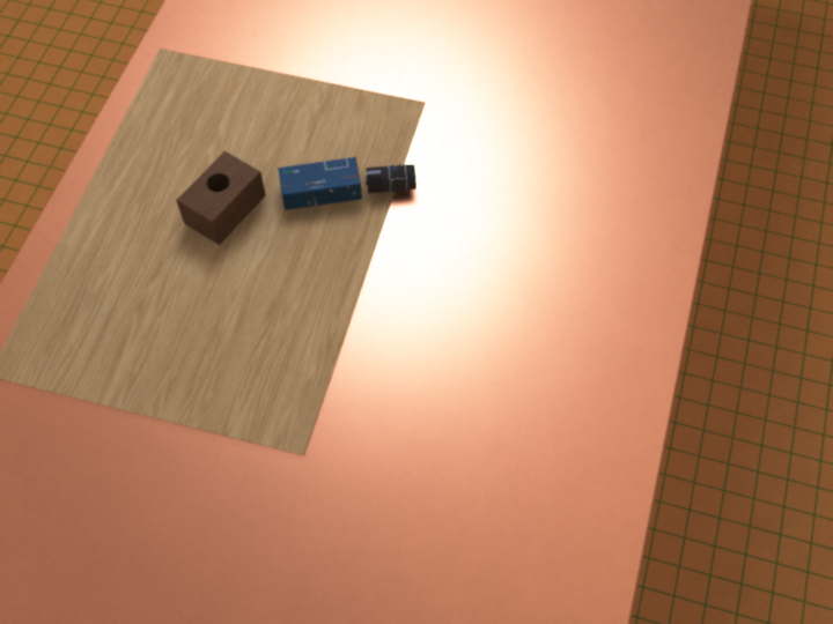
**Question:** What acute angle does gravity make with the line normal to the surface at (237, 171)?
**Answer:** 0 degrees

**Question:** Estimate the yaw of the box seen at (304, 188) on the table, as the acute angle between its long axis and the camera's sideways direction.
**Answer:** 10 degrees

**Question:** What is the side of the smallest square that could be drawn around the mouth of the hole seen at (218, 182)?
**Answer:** 2.3 cm

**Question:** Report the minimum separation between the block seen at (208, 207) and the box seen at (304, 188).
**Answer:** 1.7 cm

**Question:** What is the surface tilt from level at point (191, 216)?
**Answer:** 89 degrees

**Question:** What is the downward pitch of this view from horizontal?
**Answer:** 60 degrees

